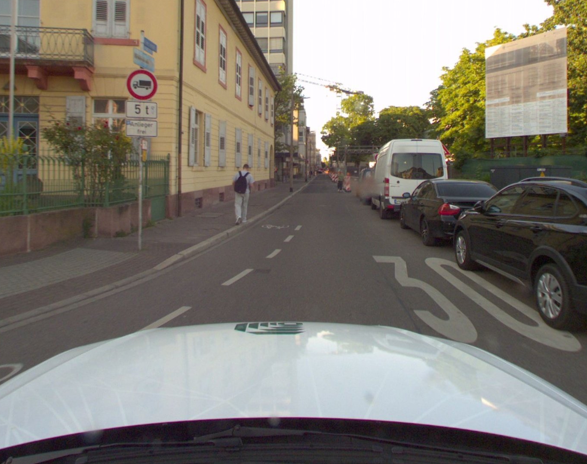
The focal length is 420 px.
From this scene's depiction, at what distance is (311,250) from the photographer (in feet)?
26.7

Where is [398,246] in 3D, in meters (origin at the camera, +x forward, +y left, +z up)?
(8.71, -2.05, -0.25)

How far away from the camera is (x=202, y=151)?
15580 mm

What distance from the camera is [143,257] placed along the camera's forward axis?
734cm

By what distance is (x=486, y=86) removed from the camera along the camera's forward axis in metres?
27.9

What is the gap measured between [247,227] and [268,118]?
2210 centimetres

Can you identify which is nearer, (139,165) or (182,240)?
(182,240)

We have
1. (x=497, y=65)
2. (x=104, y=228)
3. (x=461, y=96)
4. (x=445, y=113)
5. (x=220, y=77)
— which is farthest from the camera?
(x=445, y=113)

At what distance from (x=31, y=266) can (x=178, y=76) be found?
8.21 m

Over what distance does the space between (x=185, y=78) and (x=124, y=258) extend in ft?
26.1

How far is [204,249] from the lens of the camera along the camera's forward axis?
323 inches

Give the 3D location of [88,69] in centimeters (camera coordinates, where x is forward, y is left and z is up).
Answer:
(1114, 599, 461)

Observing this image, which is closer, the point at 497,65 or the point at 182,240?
the point at 182,240

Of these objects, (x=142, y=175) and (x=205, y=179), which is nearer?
(x=142, y=175)

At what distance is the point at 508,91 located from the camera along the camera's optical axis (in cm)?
2678

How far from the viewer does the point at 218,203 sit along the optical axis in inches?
704

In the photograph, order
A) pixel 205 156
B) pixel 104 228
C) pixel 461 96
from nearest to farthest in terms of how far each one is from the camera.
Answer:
pixel 104 228 < pixel 205 156 < pixel 461 96

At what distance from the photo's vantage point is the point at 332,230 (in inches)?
425

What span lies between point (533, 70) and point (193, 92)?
2190 cm

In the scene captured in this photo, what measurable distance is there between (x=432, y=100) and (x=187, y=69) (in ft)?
156

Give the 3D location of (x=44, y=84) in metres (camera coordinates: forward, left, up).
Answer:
(11.12, 7.30, 4.17)

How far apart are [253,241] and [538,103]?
23.8 meters

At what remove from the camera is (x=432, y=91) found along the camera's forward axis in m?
54.3
